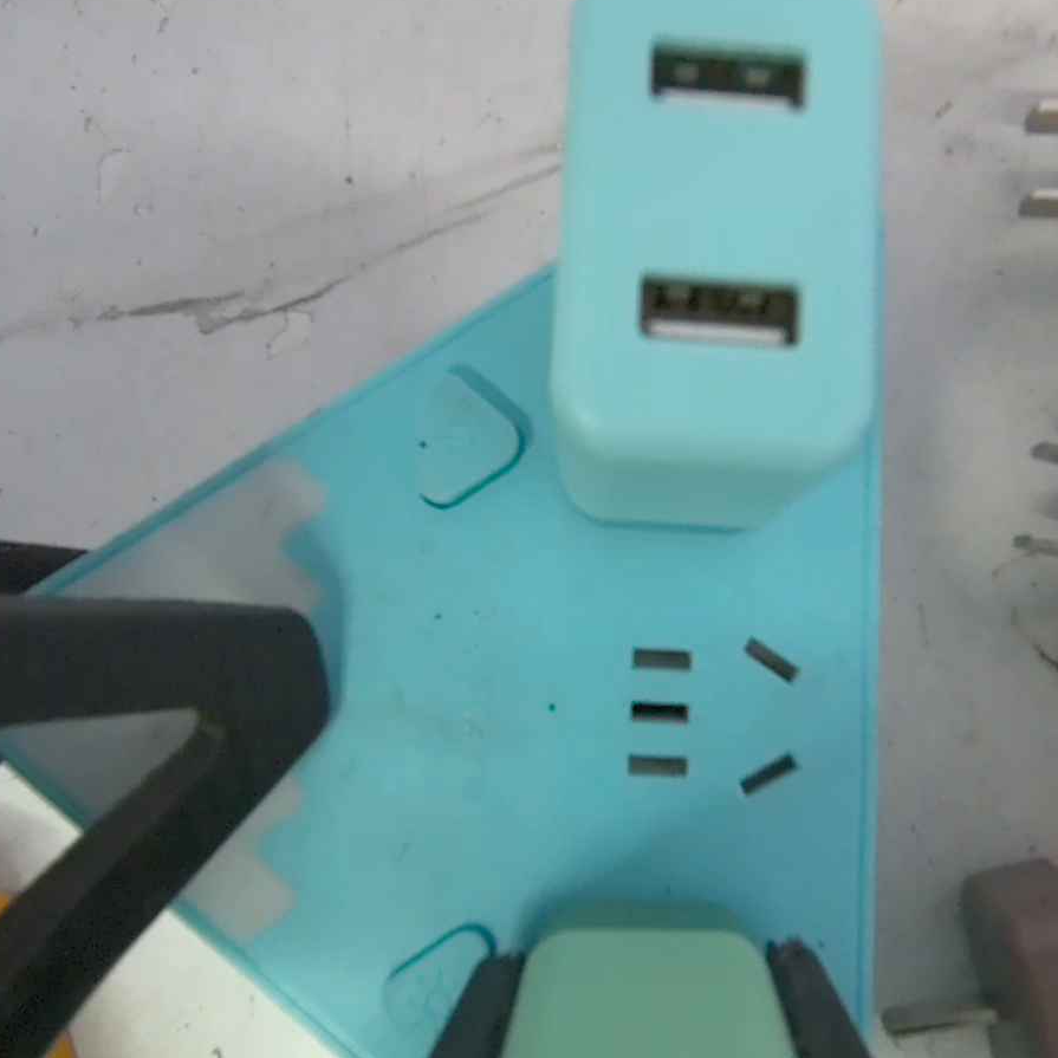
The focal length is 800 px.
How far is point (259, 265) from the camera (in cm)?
16.0
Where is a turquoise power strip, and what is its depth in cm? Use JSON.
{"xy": [608, 699], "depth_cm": 10.2}
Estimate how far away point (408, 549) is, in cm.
10.4
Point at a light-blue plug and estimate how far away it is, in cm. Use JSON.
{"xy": [718, 260], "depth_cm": 6.3}
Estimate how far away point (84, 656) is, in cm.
7.5
